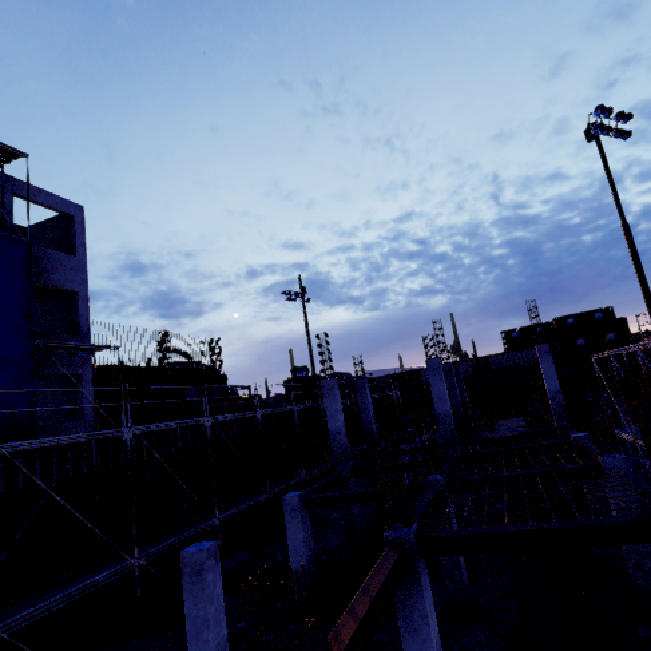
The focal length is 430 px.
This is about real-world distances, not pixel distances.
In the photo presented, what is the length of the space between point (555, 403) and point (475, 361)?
27799mm

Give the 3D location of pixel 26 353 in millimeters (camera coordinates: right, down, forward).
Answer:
(-11150, 1057, 16964)

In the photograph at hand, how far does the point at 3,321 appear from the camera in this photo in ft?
54.1

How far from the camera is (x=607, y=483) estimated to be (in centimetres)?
1132

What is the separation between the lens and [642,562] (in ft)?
35.4

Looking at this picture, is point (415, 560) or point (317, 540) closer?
point (415, 560)

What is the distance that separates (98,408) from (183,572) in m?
13.5

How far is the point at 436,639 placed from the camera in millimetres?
8263

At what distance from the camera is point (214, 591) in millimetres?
10251

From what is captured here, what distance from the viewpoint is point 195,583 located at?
1011cm

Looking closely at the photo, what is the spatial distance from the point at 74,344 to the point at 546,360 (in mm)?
22101

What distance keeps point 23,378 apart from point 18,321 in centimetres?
218

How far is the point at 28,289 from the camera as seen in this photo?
17.6 meters

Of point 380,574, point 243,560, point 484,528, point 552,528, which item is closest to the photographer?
point 380,574

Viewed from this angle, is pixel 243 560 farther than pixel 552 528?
Yes

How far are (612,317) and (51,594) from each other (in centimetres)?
5273

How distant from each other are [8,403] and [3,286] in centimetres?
430

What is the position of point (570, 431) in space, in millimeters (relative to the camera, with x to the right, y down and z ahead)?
(11012, 4736, 18459)

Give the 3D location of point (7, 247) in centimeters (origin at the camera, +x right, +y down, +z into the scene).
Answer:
(-1203, -296, 1720)

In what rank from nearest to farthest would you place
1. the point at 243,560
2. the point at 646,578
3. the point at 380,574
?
the point at 380,574 < the point at 646,578 < the point at 243,560

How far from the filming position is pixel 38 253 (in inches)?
797

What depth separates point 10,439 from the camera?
623 inches

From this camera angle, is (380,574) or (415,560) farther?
(415,560)
